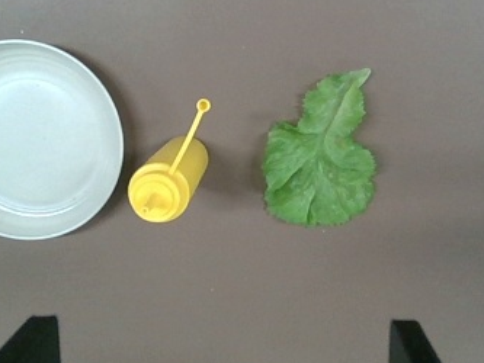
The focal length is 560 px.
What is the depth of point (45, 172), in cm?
56.8
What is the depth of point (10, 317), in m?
0.600
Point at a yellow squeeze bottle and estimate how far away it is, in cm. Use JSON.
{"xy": [162, 188], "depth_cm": 41.8}
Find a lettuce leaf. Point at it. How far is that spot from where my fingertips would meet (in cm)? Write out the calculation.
Where the fingertips would meet: pixel (229, 333), depth ≈ 16.4 cm
Lettuce leaf: pixel (319, 173), depth ≈ 55.7 cm
Forward = object depth - fingertip depth = 55.7 - 16.4 = 39.3 cm
Right of the fingertips ≈ 6.3 cm
Down from the fingertips ≈ -1.5 cm
Total distance = √(forward² + right² + down²) = √(39.3² + 6.3² + (-1.5)²) = 39.8 cm
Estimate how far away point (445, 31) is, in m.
0.549
